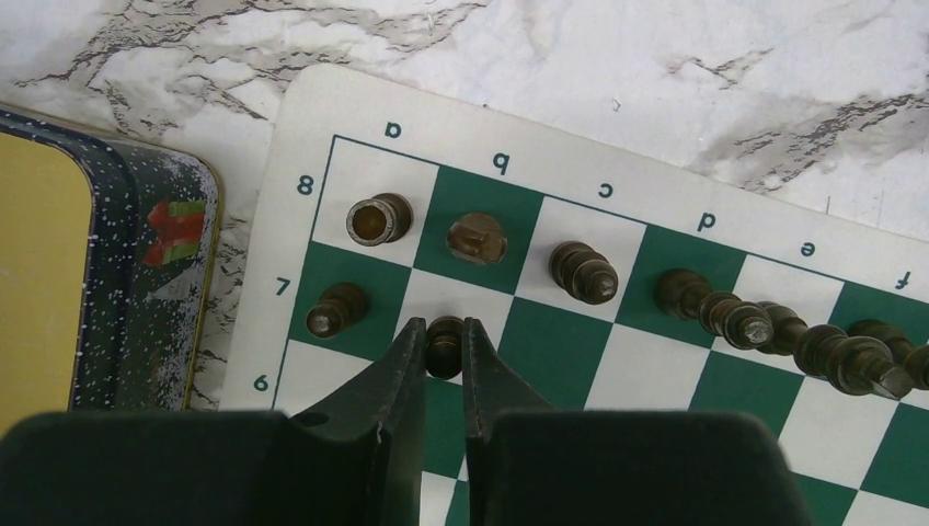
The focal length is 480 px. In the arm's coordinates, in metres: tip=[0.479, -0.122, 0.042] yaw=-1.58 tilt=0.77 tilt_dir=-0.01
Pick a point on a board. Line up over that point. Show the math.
Board: at (373, 137)
Spot straight below the gripper: (448, 315)
Error right in the image ≈ -0.026 m
Error up in the image ≈ 0.062 m
Image right, in the arm's axes = (cos(yaw), sin(yaw)) = (cos(-1.58), sin(-1.58)) = (-0.009, -1.000)
Image up, in the arm's axes = (-sin(yaw), cos(yaw)) = (1.000, -0.009)
Move = error right * image right + error up * image up = -0.026 * (-0.009, -1.000) + 0.062 * (1.000, -0.009) = (0.062, 0.025) m
Target = tip + move = (0.479, -0.122) + (0.062, 0.025) = (0.541, -0.097) m
Length of the move = sqrt(0.062^2 + 0.025^2) = 0.067 m
Lined up to begin with (within 0.02 m)? 0.067 >= 0.02, so no
